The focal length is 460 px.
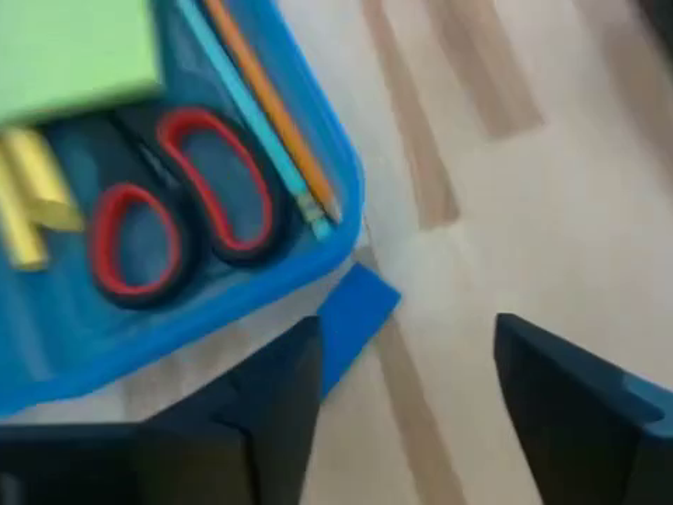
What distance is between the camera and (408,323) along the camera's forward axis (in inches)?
5.63

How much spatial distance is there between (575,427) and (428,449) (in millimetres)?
68

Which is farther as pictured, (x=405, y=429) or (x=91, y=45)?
(x=91, y=45)

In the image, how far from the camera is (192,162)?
17.0cm

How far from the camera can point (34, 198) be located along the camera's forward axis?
166 mm

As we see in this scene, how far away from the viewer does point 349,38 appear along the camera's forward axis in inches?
7.10

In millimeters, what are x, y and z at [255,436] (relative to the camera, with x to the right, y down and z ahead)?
(-11, 25, 61)

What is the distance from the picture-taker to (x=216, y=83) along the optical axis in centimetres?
17.9

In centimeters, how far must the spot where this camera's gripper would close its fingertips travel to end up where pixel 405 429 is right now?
4.0

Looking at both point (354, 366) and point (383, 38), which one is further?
point (383, 38)

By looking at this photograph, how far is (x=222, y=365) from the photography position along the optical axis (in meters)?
0.154

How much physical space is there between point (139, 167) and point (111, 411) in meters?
0.084

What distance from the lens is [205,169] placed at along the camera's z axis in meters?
0.169

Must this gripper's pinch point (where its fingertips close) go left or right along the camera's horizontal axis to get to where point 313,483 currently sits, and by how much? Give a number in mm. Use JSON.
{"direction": "left", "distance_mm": 24}

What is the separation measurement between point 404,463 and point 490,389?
33 mm

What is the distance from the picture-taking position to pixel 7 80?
0.558 feet

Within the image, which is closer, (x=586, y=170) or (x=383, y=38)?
(x=586, y=170)

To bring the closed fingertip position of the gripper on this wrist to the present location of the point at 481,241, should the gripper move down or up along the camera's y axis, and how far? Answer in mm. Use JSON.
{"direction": "up", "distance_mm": 23}

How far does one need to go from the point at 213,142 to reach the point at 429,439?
126 mm

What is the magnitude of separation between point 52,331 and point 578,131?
196 millimetres

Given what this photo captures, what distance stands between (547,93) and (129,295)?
160 millimetres

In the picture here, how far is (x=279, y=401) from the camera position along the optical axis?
0.231ft

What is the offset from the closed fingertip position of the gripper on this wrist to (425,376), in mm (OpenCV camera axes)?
(10, 18, 28)

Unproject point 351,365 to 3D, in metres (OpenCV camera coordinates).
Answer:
(0.005, 0.036, 0.143)

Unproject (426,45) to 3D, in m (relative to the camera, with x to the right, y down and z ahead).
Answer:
(0.035, -0.080, 0.174)
